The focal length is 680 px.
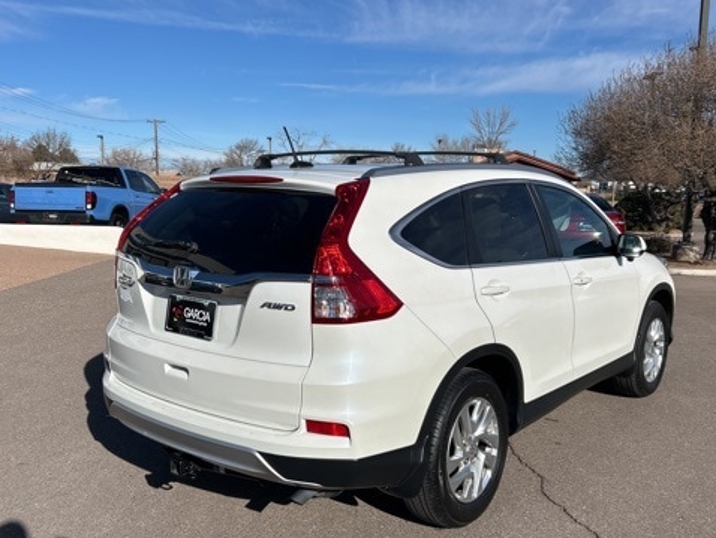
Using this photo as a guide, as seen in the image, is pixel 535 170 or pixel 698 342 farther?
pixel 698 342

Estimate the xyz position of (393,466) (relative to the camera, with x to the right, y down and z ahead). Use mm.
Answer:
(151, 854, 2897)

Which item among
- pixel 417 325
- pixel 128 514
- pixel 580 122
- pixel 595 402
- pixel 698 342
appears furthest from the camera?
pixel 580 122

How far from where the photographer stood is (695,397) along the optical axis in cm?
543

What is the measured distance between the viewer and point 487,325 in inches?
130

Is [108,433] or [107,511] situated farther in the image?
[108,433]

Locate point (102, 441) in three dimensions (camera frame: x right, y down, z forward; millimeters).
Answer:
(-1676, 1131, 4384)

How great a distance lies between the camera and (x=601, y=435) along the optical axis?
4620mm

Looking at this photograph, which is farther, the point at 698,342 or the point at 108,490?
the point at 698,342

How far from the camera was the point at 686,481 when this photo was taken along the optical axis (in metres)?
3.91

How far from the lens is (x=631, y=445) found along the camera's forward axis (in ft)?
14.5

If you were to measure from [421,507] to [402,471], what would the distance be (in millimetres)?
365

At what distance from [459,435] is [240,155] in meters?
60.5

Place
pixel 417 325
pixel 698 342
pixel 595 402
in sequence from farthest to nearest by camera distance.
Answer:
pixel 698 342
pixel 595 402
pixel 417 325

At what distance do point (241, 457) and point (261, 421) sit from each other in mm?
175

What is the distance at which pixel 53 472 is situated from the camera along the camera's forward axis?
3917mm

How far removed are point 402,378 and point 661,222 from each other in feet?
87.9

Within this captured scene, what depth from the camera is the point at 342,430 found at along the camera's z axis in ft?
9.04

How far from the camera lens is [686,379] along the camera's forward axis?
19.4 feet

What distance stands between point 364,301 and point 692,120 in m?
12.4

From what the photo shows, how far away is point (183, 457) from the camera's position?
3.16 m

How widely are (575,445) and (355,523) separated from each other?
5.83 ft

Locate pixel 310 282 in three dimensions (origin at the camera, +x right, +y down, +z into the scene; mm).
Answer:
(-196, 56, 2790)
